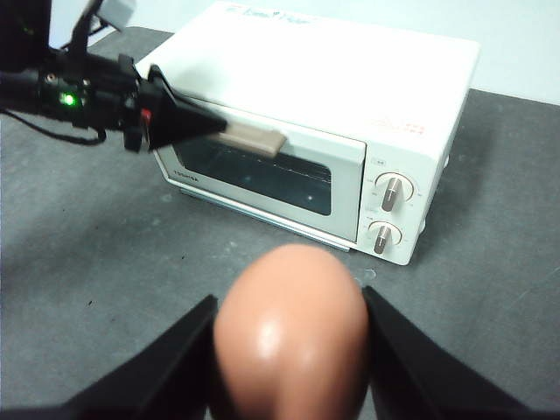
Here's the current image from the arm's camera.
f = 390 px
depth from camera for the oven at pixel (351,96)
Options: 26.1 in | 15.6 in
15.6 in
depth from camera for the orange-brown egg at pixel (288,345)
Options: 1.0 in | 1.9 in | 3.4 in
3.4 in
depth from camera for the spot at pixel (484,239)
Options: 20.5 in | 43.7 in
20.5 in
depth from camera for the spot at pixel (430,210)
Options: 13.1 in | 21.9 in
21.9 in
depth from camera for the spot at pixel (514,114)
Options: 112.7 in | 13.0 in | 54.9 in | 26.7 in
26.7 in
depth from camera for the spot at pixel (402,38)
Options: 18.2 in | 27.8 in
18.2 in
